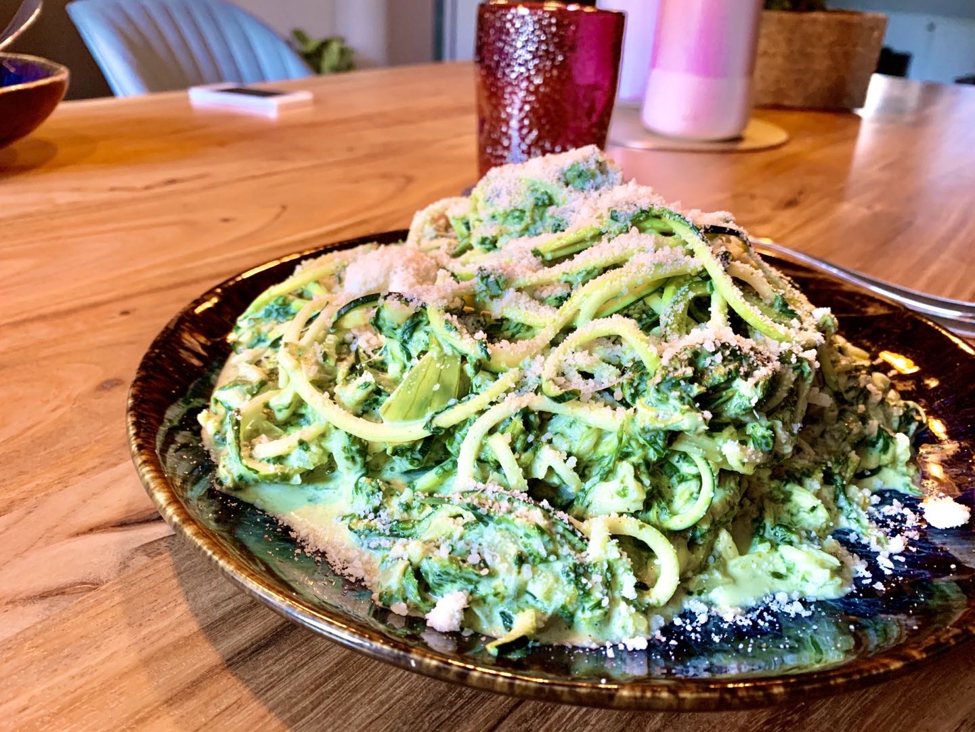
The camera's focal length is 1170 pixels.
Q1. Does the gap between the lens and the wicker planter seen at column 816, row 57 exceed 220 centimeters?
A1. No

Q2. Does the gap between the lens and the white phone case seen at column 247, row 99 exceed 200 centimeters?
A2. No

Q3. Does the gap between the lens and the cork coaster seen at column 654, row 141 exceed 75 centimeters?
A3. Yes

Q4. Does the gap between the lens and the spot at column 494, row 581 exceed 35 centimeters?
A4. Yes

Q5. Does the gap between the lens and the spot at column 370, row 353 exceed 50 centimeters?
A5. Yes

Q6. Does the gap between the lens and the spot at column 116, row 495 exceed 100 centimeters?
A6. No

